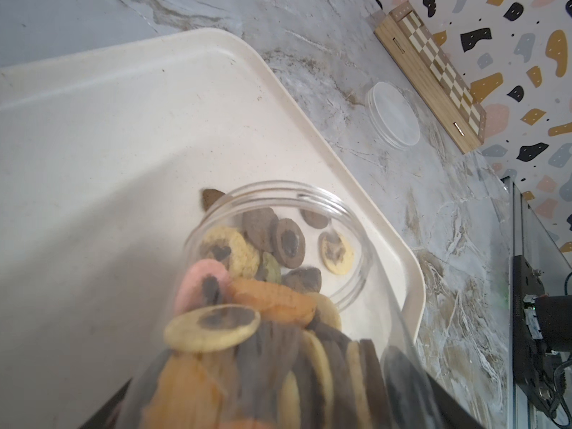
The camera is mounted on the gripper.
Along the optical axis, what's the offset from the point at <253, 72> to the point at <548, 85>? 219 mm
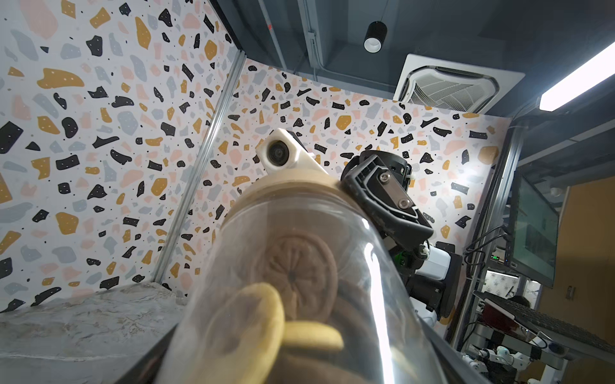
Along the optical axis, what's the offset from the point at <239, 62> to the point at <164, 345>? -842 mm
